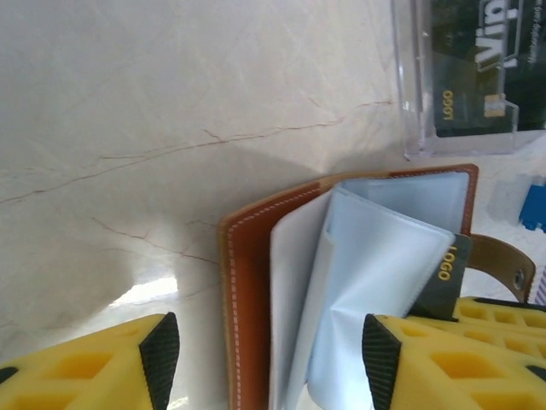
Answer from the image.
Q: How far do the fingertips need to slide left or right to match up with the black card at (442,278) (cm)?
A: In the left-right direction, the black card at (442,278) is displaced from the claw by 7.2 centimetres right.
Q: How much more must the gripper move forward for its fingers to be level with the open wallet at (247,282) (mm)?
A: The along-axis distance from the fingertips to the open wallet at (247,282) works out to 31 millimetres.
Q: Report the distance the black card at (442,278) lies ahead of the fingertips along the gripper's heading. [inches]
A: Projected onto the approach axis, the distance from the fingertips to the black card at (442,278) comes to 1.7 inches.
